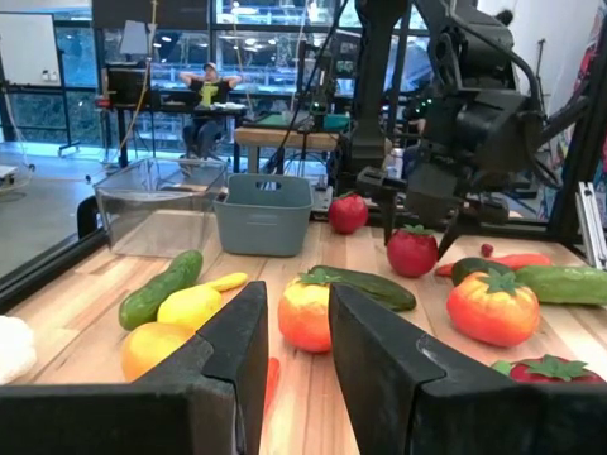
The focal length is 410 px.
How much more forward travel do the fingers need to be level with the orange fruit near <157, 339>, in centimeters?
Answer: 17.1 cm
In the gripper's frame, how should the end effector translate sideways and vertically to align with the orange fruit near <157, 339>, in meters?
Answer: left: 0.090 m, then down: 0.130 m
